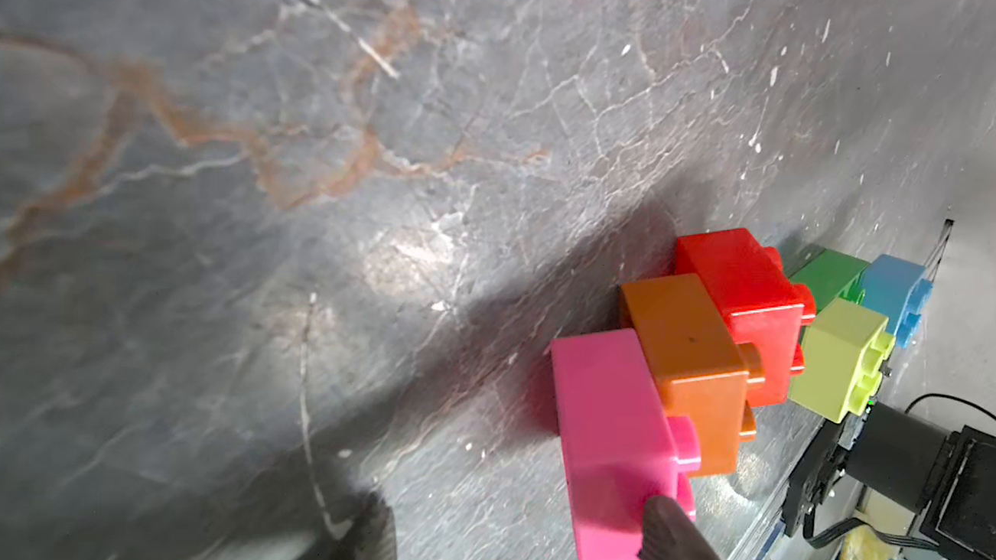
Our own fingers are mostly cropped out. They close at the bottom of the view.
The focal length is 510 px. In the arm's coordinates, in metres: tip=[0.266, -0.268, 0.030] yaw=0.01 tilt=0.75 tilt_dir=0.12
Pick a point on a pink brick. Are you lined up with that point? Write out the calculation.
Pink brick: pixel (611, 443)
Spot straight below the gripper: (462, 480)
Offset right in the image: about 0.014 m
Offset up in the image: about 0.019 m
Image right, in the arm's axes = (cos(yaw), sin(yaw)) = (cos(0.01), sin(0.01)) = (1.000, 0.010)
Image up, in the arm's axes = (-sin(yaw), cos(yaw)) = (-0.010, 1.000)
Move = offset right * image right + offset up * image up = 0.014 * (1.000, 0.010) + 0.019 * (-0.010, 1.000) = (0.014, 0.019) m
Target = tip + move = (0.266, -0.268) + (0.014, 0.019) = (0.280, -0.249) m
Length of the move = sqrt(0.014^2 + 0.019^2) = 0.024 m
Lined up (within 0.02 m)? 0.024 >= 0.02, so no
